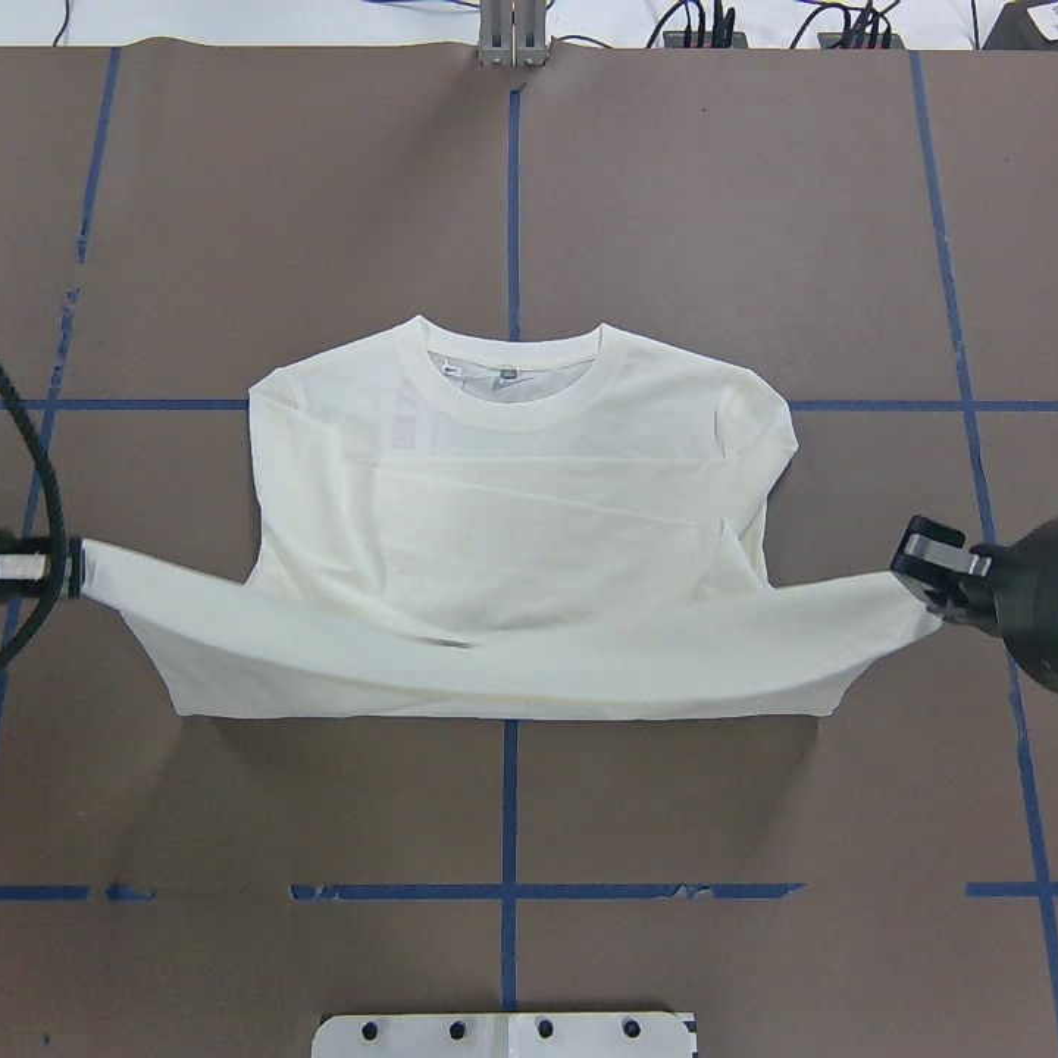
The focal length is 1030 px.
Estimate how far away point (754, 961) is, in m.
0.741
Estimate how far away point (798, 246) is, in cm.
96.5
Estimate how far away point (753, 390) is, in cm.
89.5
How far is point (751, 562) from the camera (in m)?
0.828
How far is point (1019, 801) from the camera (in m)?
0.785
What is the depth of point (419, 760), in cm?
79.0
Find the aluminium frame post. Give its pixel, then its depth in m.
(512, 34), 0.991 m
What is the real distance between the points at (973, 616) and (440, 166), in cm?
71.7
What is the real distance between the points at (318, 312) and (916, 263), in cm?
55.4
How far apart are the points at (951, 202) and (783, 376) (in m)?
0.260
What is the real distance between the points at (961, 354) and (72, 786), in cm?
82.7
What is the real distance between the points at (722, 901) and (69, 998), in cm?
47.3
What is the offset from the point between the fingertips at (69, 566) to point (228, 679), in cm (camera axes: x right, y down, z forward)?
3.1, 8.4, 16.9
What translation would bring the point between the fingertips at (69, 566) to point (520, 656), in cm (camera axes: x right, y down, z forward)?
23.2, 6.0, 11.0
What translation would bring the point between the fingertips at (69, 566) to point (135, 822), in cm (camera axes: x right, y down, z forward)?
-5.7, 20.0, 23.4
